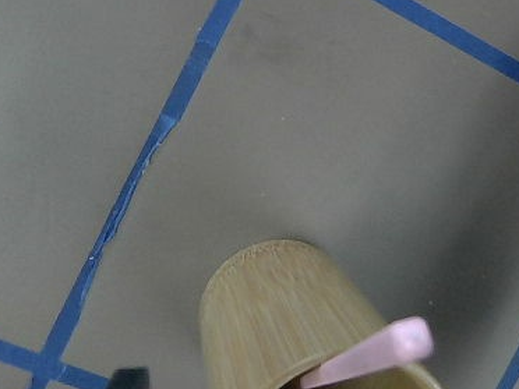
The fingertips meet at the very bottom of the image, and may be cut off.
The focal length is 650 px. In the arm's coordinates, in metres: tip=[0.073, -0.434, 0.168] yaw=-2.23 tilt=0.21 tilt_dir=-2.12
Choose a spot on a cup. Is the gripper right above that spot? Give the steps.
Cup: at (279, 307)
Spot straight below the gripper: (335, 363)
Offset right in the image ~ 0.000 m
Offset up in the image ~ -0.014 m (measured parallel to the ground, though from here the point appears above the landing spot)
Image right, in the arm's axes = (cos(yaw), sin(yaw)) = (cos(-2.23), sin(-2.23)) = (-0.612, -0.790)
Image up, in the arm's axes = (-sin(yaw), cos(yaw)) = (0.790, -0.612)
Move = offset right * image right + offset up * image up = 0.000 * (-0.612, -0.790) + (-0.014) * (0.790, -0.612) = (-0.011, 0.009) m
New position = tip + move = (0.073, -0.434) + (-0.011, 0.009) = (0.062, -0.425) m
Length of the move = sqrt((-0.011)**2 + 0.009**2) = 0.014 m
Lined up (within 0.02 m)? 0.014 < 0.02, so yes
